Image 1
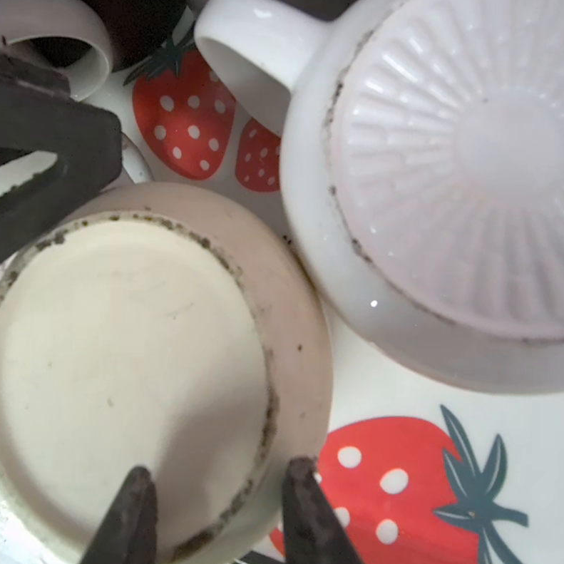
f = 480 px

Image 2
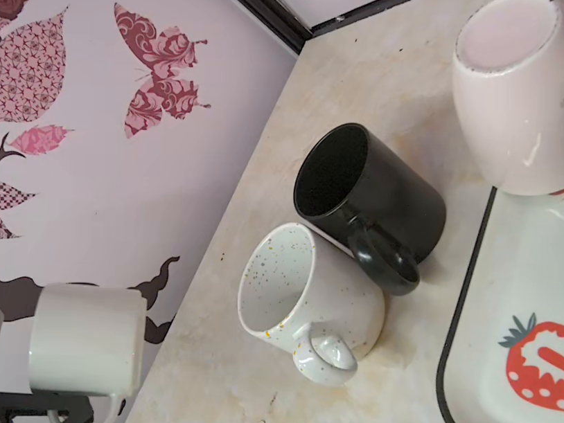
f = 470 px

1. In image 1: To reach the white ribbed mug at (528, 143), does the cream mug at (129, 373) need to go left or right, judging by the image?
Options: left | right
right
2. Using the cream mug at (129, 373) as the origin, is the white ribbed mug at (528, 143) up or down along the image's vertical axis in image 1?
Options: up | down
up
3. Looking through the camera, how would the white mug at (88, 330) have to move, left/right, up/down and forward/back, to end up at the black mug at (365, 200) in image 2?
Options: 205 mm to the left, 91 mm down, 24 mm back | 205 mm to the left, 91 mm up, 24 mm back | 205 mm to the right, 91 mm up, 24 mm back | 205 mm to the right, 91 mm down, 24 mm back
205 mm to the right, 91 mm up, 24 mm back
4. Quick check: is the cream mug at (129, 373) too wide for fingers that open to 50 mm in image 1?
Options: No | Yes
Yes
